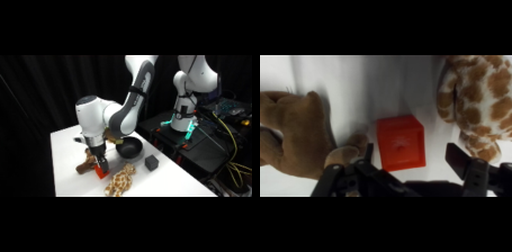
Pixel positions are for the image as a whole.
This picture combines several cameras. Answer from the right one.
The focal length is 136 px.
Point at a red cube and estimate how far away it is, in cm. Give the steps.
Pixel: (401, 142)
Endpoints: (378, 146), (423, 139)
Apparent size = √((423 − 378)² + (146 − 139)²) = 46 px
Actual size ≈ 5.6 cm
Depth = focal length × actual size ÷ apparent size = 136 × 5.6 ÷ 46 = 16.6 cm
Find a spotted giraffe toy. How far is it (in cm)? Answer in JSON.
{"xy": [480, 101], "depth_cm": 15.0}
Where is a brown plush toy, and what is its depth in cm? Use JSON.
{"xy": [296, 135], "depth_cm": 16.3}
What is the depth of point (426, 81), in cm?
19.1
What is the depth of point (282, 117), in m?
0.15
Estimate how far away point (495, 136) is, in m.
0.17
